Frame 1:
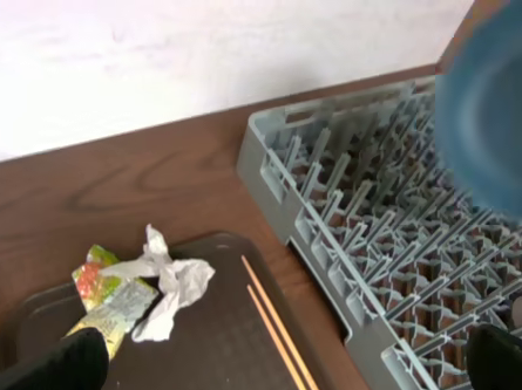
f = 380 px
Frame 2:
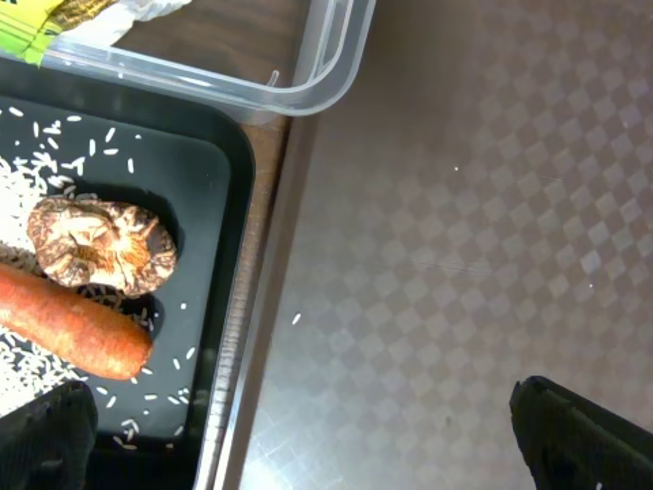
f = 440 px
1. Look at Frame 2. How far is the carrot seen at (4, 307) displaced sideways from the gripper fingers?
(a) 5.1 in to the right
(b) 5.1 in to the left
(b)
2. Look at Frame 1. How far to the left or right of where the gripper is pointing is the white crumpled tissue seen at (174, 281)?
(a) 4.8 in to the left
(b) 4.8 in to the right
(a)
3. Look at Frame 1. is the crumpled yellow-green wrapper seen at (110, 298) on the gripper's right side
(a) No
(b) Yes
(a)
